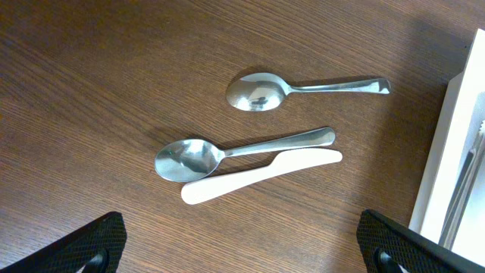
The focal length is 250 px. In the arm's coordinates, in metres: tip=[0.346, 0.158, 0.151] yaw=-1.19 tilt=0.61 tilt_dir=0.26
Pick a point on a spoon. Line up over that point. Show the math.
Spoon: at (258, 92)
Going straight down, the gripper lands at: (229, 193)
Gap right in the image ≈ 0.029 m
Gap up in the image ≈ 0.107 m
Image right, in the arm's axes = (cos(yaw), sin(yaw)) = (cos(-1.19), sin(-1.19)) = (0.372, -0.928)
Image up, in the arm's axes = (-sin(yaw), cos(yaw)) = (0.928, 0.372)
Move = gap right × image right + gap up × image up = 0.029 × (0.372, -0.928) + 0.107 × (0.928, 0.372) = (0.110, 0.013) m
New position = tip + move = (0.346, 0.158) + (0.110, 0.013) = (0.456, 0.171) m
Distance to move = √(0.110² + 0.013²) = 0.111 m
Lined up already (within 0.02 m)? 0.111 ≥ 0.02, so no
